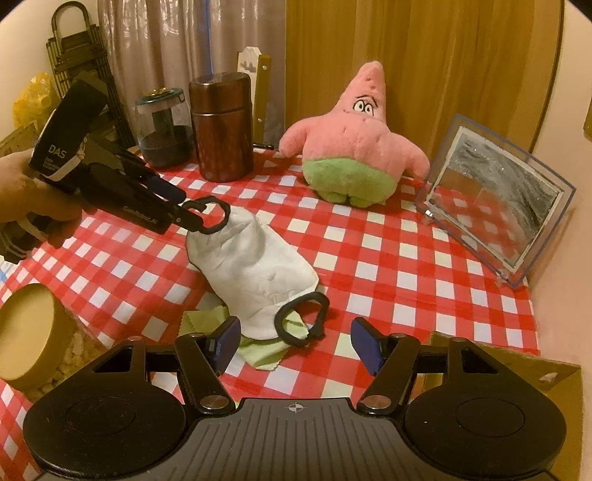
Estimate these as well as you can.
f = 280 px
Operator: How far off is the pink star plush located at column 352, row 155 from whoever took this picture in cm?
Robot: 36.7 cm
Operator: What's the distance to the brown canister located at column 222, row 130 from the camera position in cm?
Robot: 42.7 cm
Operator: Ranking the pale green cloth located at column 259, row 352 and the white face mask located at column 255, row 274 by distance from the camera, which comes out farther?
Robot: the white face mask
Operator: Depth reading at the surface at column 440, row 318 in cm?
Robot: 29.2 cm
